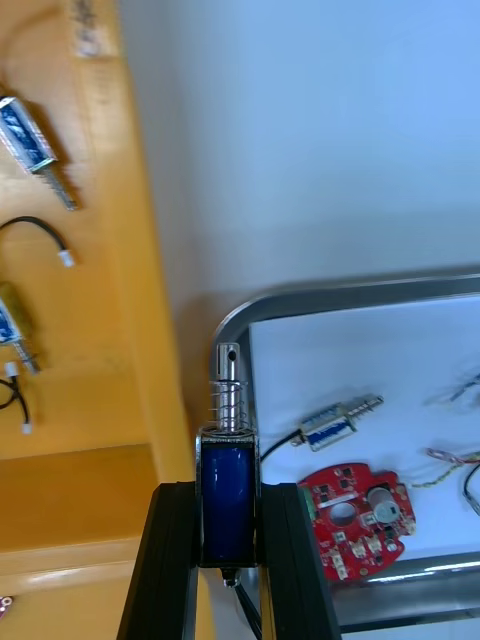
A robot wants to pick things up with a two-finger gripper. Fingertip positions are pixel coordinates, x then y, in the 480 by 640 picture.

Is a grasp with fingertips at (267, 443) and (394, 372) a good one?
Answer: Yes

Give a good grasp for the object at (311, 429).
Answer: [[330, 391], [352, 437]]

